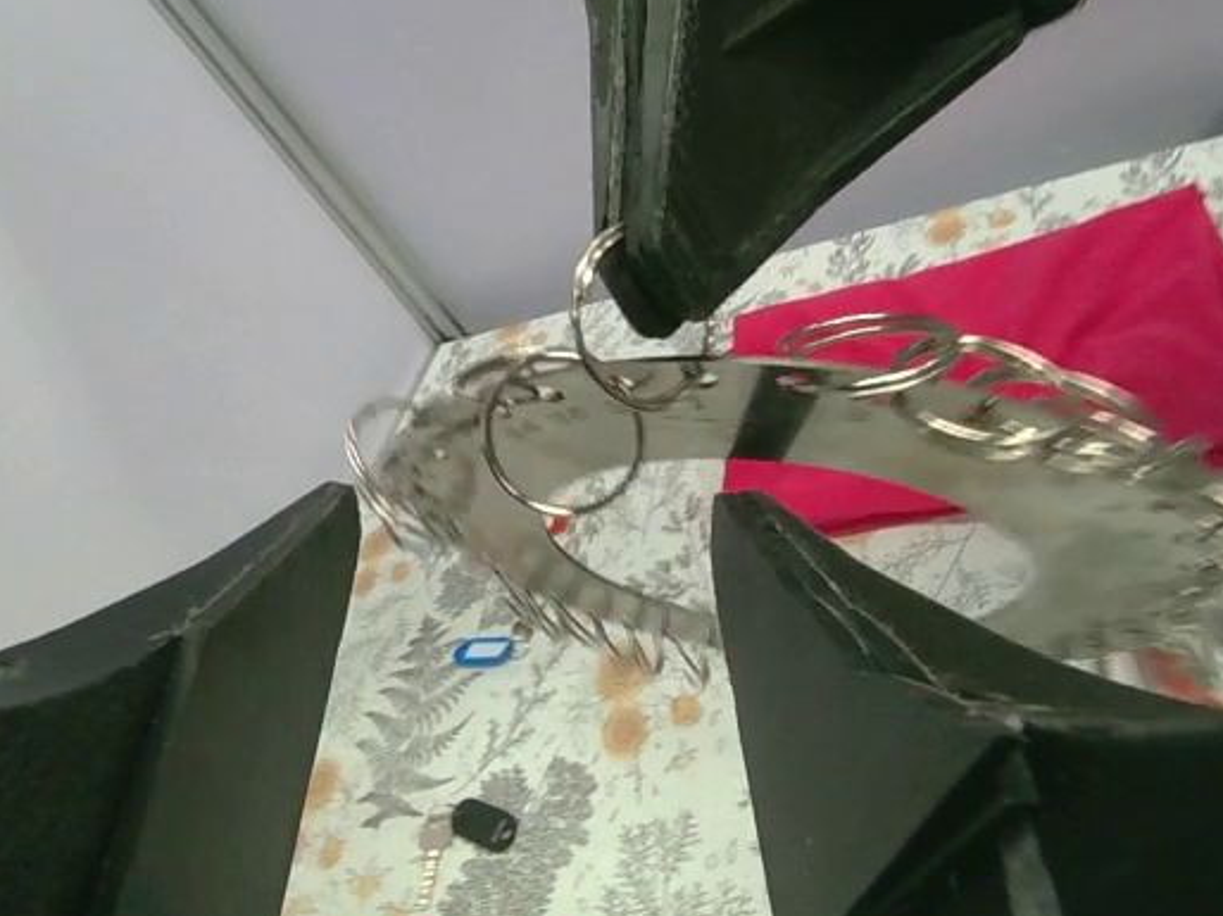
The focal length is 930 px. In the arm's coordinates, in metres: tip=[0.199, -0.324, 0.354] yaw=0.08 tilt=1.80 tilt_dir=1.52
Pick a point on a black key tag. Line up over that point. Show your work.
Black key tag: pixel (481, 822)
Where the gripper would land: below the image
Gap right in the image ≈ -0.233 m
Gap up in the image ≈ 0.180 m
Image right, in the arm's axes = (cos(yaw), sin(yaw)) = (cos(0.08), sin(0.08)) = (0.997, 0.080)
Image up, in the arm's axes = (-sin(yaw), cos(yaw)) = (-0.080, 0.997)
Move = gap right × image right + gap up × image up = -0.233 × (0.997, 0.080) + 0.180 × (-0.080, 0.997) = (-0.247, 0.161) m
New position = tip + move = (0.199, -0.324) + (-0.247, 0.161) = (-0.048, -0.163) m
Length of the move = √((-0.247)² + 0.161²) = 0.295 m
Lined up to begin with (within 0.02 m)? 0.295 ≥ 0.02, so no
